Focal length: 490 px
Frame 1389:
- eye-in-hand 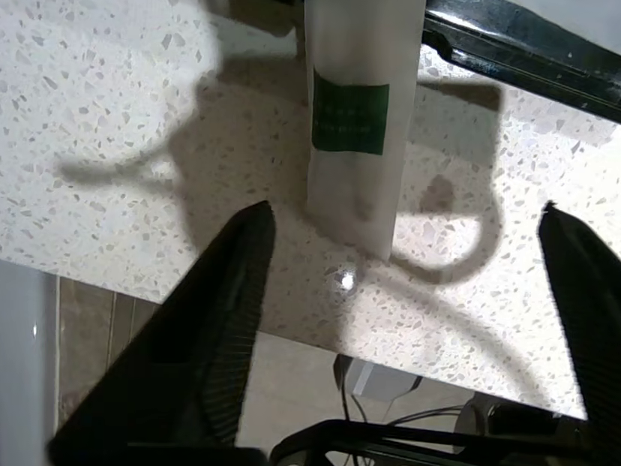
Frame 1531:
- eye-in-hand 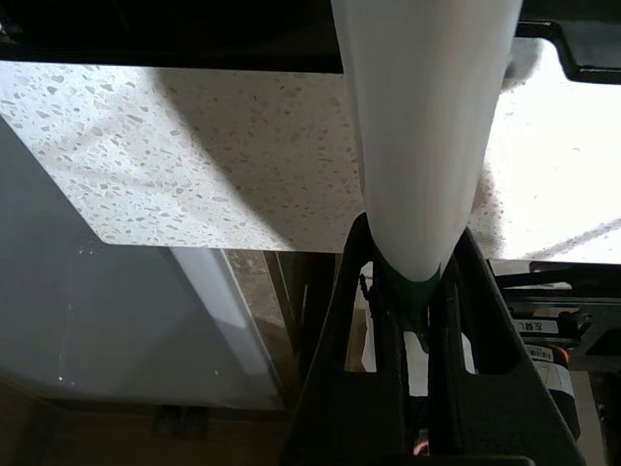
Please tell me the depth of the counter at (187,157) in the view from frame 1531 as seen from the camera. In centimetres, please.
From where the picture was taken, the counter at (187,157) in the view from frame 1531 is about 21.6cm away.
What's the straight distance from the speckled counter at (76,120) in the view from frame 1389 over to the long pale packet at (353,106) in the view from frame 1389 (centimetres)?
The estimated distance from the long pale packet at (353,106) in the view from frame 1389 to the speckled counter at (76,120) in the view from frame 1389 is 12.5cm.
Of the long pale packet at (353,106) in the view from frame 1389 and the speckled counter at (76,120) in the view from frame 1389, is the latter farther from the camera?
yep
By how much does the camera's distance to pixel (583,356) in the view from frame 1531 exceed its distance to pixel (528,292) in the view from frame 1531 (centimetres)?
Depth-wise, pixel (583,356) in the view from frame 1531 exceeds pixel (528,292) in the view from frame 1531 by 7.0cm.
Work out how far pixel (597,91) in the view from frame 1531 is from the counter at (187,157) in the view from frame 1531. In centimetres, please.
The actual distance between pixel (597,91) in the view from frame 1531 and the counter at (187,157) in the view from frame 1531 is close to 16.3cm.
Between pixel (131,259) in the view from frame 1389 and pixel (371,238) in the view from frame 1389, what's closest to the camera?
Comparing pixel (131,259) in the view from frame 1389 with pixel (371,238) in the view from frame 1389, the nearer to the camera is pixel (371,238) in the view from frame 1389.
